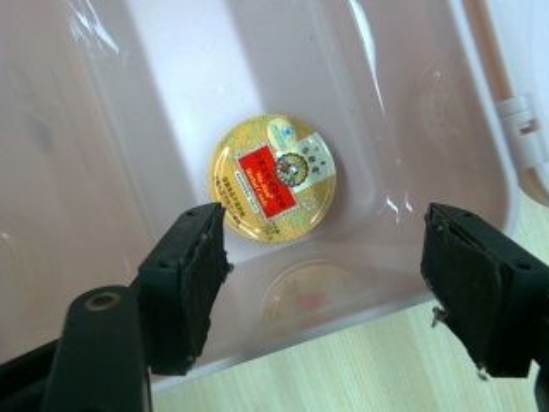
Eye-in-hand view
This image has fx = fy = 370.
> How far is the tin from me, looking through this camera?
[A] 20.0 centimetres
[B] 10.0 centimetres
[A]
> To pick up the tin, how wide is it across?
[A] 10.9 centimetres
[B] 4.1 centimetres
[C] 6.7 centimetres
[C]
